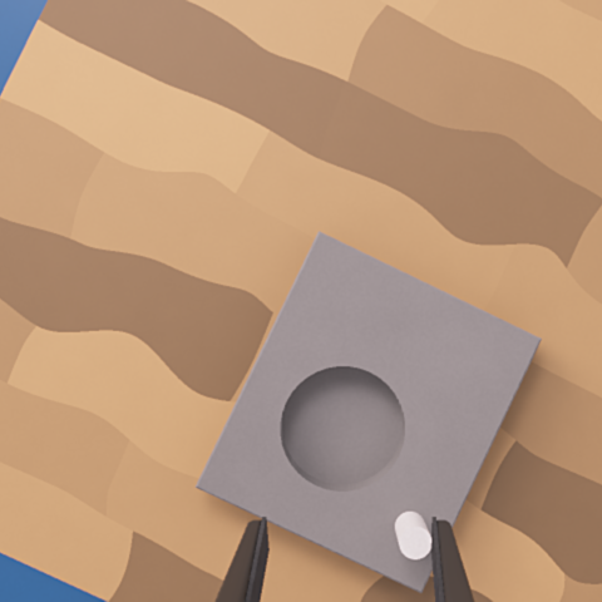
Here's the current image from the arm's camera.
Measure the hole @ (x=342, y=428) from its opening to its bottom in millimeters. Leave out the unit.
7
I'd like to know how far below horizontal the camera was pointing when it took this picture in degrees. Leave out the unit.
87
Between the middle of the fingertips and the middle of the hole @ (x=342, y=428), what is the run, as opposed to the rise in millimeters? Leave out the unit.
12
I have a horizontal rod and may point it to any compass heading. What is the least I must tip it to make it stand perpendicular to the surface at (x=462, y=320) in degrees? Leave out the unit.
90
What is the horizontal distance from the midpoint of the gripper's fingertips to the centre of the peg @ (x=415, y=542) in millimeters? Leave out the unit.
19
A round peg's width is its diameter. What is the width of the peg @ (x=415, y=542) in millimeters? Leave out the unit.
7
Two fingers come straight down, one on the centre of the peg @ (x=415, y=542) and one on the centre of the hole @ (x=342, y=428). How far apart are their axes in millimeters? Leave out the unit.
28
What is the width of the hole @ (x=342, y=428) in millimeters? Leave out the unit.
29
